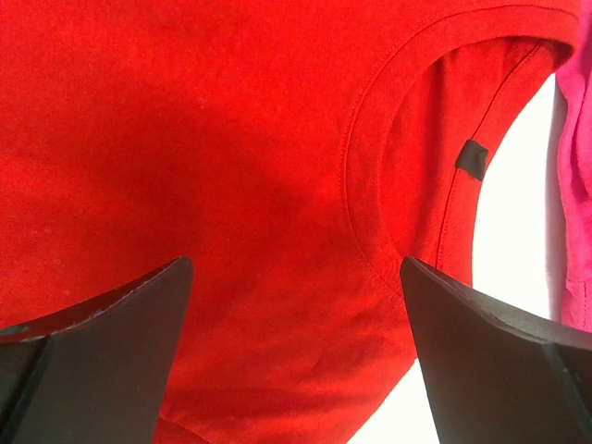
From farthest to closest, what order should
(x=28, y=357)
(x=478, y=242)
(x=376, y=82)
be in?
(x=478, y=242) → (x=376, y=82) → (x=28, y=357)

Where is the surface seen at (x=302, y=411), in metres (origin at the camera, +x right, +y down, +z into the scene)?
(0.003, 0.092, 0.179)

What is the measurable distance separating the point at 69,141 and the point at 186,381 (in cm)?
11.5

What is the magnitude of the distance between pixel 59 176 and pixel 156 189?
37 mm

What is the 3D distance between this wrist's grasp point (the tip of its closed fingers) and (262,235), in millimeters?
30

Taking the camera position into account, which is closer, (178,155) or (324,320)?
(178,155)

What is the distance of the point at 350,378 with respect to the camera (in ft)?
0.61

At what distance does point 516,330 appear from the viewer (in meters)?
0.08

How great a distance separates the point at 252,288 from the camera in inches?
6.76

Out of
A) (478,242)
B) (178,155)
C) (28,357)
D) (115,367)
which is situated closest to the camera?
(28,357)

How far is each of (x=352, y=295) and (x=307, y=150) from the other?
7.7cm

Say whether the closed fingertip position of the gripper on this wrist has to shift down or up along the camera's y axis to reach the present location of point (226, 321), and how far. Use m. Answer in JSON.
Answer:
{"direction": "down", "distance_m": 0.027}

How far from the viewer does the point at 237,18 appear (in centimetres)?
16.0

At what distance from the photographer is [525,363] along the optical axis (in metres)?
0.07

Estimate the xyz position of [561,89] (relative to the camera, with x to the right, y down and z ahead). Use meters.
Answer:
(0.156, -0.081, 0.212)

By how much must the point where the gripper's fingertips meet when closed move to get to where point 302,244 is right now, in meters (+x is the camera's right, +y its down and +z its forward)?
(0.004, -0.009, 0.027)

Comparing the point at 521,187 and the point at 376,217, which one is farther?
the point at 521,187

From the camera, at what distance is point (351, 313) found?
0.19 meters

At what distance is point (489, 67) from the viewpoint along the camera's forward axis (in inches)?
7.68

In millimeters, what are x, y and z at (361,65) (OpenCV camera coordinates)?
(31, -79, 176)

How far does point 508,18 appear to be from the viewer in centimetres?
18.8

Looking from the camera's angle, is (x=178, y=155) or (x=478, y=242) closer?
(x=178, y=155)

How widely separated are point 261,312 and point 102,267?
2.87 inches

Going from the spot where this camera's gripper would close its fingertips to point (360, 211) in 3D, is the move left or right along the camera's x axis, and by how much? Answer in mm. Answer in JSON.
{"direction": "right", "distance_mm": 33}

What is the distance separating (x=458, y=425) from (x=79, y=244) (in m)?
0.15

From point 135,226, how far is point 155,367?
0.215 ft

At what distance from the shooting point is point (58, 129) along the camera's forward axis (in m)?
0.14
